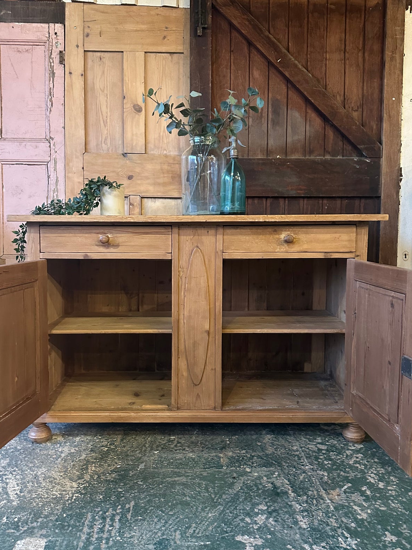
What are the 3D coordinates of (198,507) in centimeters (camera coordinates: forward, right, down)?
(131, -2, 73)

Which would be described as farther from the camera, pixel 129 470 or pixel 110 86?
pixel 110 86

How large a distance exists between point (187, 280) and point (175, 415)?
0.56 m

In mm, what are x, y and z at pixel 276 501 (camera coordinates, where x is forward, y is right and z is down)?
(1345, 228, 729)

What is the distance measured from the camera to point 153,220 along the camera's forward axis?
5.29 feet

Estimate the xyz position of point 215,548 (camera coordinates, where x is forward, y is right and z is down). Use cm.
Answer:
(115, 3, 75)

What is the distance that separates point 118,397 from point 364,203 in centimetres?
160

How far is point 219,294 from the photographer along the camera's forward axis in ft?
5.55

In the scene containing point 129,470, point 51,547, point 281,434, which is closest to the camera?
point 51,547

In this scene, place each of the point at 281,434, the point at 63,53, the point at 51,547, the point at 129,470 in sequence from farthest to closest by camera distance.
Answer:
the point at 63,53
the point at 281,434
the point at 129,470
the point at 51,547

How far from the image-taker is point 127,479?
1.45 meters

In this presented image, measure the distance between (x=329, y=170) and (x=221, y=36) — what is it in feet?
2.95

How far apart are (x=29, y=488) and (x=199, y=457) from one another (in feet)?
1.98

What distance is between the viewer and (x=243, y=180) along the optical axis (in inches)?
72.4

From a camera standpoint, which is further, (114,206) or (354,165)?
(354,165)

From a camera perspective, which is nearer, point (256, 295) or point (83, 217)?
point (83, 217)

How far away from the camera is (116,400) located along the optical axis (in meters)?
1.81

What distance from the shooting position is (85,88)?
2.13 metres

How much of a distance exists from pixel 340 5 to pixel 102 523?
2.55 metres

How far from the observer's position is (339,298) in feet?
6.36

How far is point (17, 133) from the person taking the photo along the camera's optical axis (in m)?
2.15

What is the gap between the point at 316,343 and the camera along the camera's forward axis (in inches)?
89.3

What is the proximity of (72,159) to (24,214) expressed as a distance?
0.38 metres
